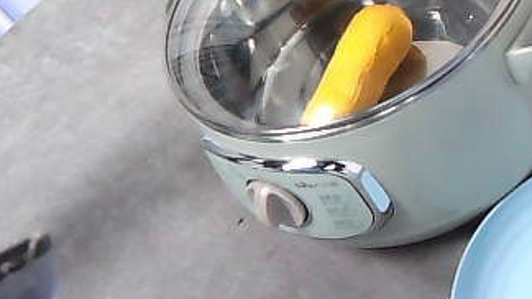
Tell me if the tool tip is pointed at the knob seen at column 275, row 204 with no more than 50 mm of miss. no
Tell me if the tool tip is pointed at the corn seen at column 373, row 46 with no more than 30 mm of miss. no
From the fingertips, how far forward (along the gripper axis) is the corn seen at column 373, row 46? I need it in mm. 330
